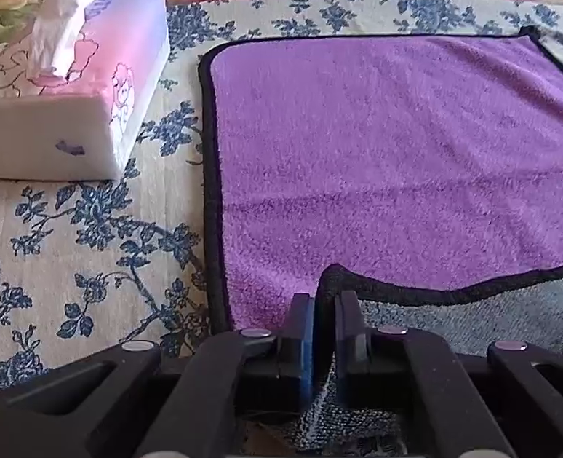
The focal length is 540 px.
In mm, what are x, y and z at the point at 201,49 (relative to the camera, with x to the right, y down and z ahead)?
(-64, -136, 400)

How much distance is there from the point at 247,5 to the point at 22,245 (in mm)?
303

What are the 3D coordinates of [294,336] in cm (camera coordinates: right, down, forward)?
(0.3, 2.2, 10.9)

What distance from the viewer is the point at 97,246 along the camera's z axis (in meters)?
0.251

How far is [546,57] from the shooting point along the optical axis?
396mm

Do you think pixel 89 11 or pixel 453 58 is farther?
pixel 453 58

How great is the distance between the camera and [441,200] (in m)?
0.269

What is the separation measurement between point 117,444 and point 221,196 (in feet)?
0.667

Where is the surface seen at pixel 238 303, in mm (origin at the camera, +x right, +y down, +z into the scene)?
(-18, 31, 225)

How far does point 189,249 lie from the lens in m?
0.251

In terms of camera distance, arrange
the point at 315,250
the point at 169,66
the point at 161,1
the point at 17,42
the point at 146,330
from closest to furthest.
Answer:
the point at 146,330
the point at 315,250
the point at 17,42
the point at 161,1
the point at 169,66

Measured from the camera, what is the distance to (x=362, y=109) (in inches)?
12.98

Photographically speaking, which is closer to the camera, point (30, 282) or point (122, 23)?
point (30, 282)

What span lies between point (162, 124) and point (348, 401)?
26.0 cm

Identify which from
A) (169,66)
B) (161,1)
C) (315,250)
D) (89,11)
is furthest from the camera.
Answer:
(169,66)

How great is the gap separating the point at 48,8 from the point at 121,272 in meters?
0.152

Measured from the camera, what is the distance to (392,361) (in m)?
0.099

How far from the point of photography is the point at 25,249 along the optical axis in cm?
24.8

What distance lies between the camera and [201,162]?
297mm

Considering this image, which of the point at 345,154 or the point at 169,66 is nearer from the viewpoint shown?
the point at 345,154

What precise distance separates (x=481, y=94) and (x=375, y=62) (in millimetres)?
82

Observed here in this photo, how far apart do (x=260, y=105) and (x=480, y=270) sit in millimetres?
171

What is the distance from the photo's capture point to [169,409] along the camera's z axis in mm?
75
